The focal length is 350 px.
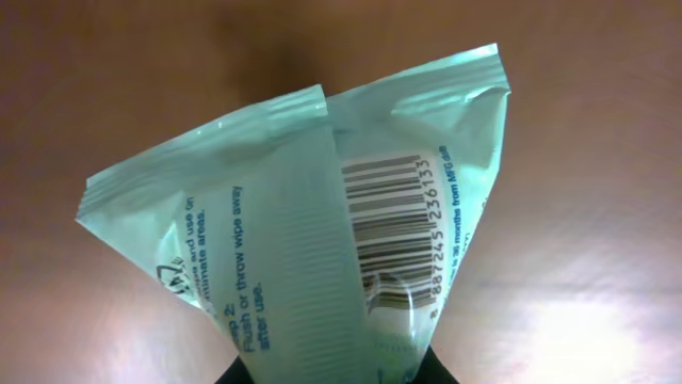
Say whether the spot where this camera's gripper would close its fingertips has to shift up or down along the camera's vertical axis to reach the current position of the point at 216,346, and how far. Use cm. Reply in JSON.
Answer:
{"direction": "down", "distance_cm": 1.9}

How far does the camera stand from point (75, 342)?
0.118 metres

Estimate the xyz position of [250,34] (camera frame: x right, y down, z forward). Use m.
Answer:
(-0.026, -0.045, 0.098)

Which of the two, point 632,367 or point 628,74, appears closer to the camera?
point 628,74

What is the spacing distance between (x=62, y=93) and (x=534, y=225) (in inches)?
5.92

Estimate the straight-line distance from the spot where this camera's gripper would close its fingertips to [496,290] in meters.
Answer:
0.056

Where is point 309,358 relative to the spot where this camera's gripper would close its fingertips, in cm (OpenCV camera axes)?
(-0.5, -0.4, -3.3)

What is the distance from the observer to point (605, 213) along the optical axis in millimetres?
110

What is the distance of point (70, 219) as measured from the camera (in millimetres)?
109

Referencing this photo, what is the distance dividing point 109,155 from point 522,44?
0.128 meters

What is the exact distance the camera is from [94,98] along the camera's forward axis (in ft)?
0.333

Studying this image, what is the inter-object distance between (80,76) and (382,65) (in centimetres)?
8.8

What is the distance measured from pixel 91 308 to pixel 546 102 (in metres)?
0.161

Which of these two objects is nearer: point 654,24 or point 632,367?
point 654,24

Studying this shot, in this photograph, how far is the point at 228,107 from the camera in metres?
0.102

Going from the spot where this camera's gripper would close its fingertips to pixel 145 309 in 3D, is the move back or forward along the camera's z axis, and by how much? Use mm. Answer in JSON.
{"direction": "forward", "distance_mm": 21}

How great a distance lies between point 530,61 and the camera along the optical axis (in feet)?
0.329

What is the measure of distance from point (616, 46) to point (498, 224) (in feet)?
0.202

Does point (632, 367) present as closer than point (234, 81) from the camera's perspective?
No

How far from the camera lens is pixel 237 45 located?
0.325 feet

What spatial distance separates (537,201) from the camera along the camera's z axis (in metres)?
0.109

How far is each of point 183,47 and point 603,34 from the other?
121mm

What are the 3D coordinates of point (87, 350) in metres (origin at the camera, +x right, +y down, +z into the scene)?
(-0.088, 0.055, 0.119)

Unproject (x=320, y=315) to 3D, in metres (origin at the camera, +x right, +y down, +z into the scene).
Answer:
(-0.004, 0.022, 0.063)

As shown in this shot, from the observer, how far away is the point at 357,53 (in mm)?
100
